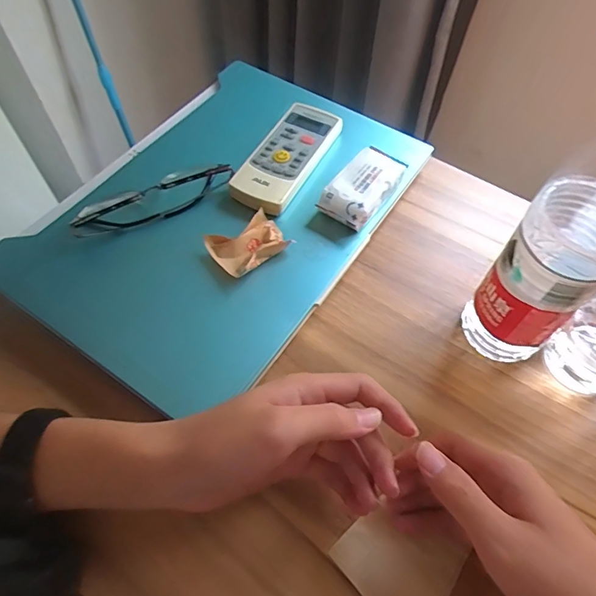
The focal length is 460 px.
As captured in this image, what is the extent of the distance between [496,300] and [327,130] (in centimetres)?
24.2

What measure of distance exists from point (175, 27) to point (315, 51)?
0.378 metres

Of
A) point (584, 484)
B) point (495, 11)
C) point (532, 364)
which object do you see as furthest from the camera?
point (495, 11)

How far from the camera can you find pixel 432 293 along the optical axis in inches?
15.90

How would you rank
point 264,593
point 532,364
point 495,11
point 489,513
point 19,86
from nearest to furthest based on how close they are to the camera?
point 489,513, point 264,593, point 532,364, point 19,86, point 495,11

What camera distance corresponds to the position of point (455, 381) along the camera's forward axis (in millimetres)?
358

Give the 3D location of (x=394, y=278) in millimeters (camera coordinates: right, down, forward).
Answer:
(87, -18, 411)

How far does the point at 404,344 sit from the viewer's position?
1.230 feet

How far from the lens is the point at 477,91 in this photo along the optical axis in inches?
48.68

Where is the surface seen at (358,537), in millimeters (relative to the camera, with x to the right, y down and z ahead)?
(40, 157, 300)

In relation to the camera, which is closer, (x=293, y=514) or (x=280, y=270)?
(x=293, y=514)

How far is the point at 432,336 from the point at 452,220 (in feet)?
0.445

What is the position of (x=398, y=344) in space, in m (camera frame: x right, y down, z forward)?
(0.082, 0.038, 0.375)

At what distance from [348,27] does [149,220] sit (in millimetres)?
1048

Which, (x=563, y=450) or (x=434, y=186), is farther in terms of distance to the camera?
(x=434, y=186)

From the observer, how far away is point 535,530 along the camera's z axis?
0.233 m

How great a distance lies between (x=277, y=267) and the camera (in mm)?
385

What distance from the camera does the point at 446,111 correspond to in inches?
50.61

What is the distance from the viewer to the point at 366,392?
281 millimetres

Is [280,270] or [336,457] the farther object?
[280,270]

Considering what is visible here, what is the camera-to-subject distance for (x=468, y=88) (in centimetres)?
123.1

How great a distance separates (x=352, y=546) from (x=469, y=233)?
0.298 metres

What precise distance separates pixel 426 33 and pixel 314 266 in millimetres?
847
